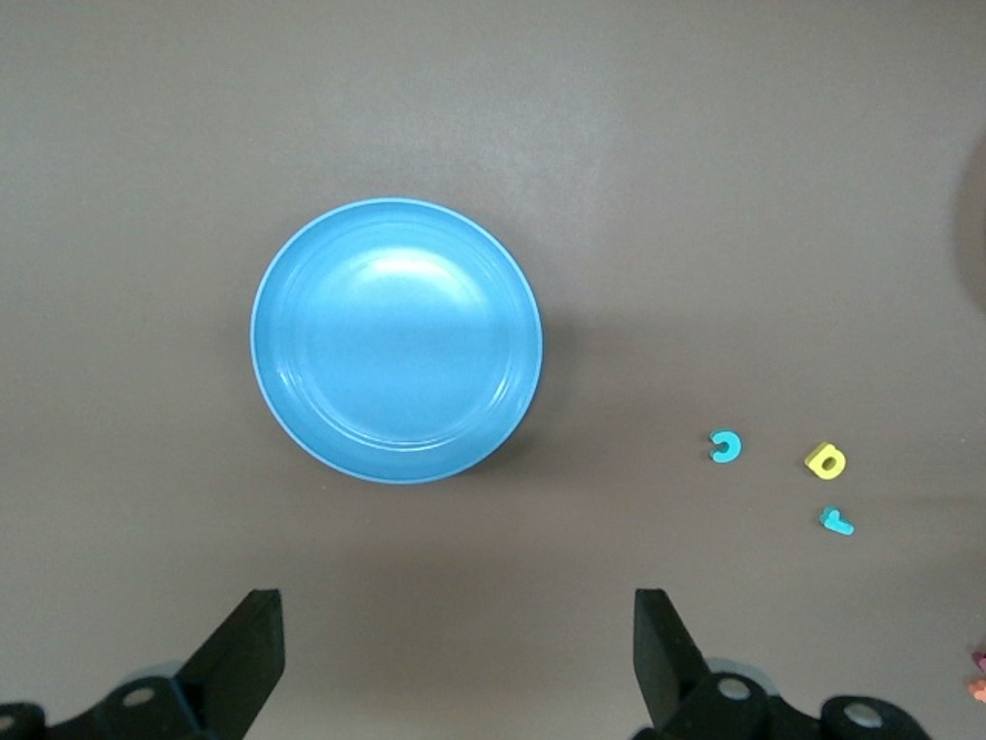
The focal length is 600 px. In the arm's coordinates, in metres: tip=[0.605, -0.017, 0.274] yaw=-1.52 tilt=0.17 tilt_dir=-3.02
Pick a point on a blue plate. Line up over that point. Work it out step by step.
Blue plate: pixel (308, 278)
Going straight down, the gripper lands at: (478, 364)
Error right in the picture ≈ -0.115 m
Error up in the picture ≈ 0.065 m
Picture right, in the arm's axes = (cos(yaw), sin(yaw)) = (cos(-1.52), sin(-1.52)) = (0.051, -0.999)
Picture up, in the arm's axes = (-sin(yaw), cos(yaw)) = (0.999, 0.051)
Move = error right × picture right + error up × picture up = -0.115 × (0.051, -0.999) + 0.065 × (0.999, 0.051) = (0.059, 0.118) m
Goal = tip + move = (0.605, -0.017) + (0.059, 0.118) = (0.664, 0.101) m
Length of the move = √(0.059² + 0.118²) = 0.132 m
Lined up to begin with (within 0.02 m)? 0.132 ≥ 0.02, so no
